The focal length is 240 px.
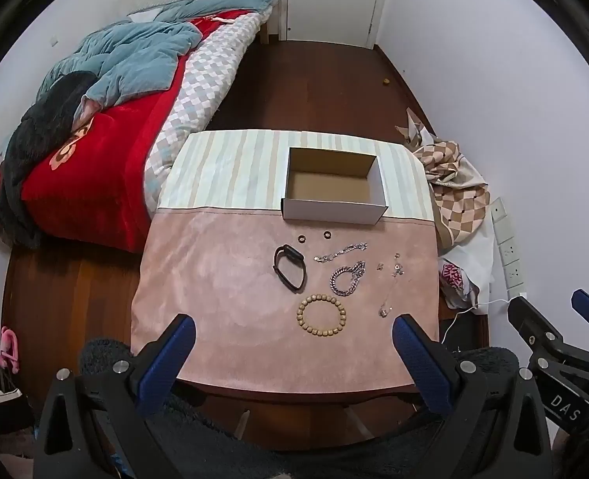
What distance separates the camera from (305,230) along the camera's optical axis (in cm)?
42.5

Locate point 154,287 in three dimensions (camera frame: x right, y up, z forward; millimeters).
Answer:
(-247, -83, 365)

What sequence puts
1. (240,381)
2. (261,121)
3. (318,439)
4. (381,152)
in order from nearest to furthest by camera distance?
(240,381)
(381,152)
(318,439)
(261,121)

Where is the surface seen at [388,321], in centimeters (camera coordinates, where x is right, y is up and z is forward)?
(15.8, -13.7, 36.4)

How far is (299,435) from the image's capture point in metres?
0.607

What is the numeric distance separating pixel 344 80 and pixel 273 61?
0.573m

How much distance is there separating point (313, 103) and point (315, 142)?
922mm

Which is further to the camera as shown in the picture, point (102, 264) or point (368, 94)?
point (368, 94)

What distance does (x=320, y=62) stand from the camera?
1487 mm

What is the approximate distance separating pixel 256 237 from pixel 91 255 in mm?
944

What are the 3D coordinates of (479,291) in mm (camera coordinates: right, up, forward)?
(615, -169, 610)

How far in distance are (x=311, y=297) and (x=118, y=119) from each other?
2.260 feet

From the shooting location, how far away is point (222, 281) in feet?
1.251

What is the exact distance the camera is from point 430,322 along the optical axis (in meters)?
0.362

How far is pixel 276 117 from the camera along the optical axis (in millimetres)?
1163

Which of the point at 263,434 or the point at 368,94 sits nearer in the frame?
the point at 263,434

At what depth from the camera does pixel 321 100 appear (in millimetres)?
1249

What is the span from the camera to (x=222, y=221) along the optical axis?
42.4cm

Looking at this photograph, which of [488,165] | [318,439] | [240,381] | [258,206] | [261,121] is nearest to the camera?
[240,381]

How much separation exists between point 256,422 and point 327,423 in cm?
23.8

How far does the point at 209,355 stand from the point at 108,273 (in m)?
0.794

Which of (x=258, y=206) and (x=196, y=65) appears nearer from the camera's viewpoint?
(x=258, y=206)

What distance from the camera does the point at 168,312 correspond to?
0.352 metres
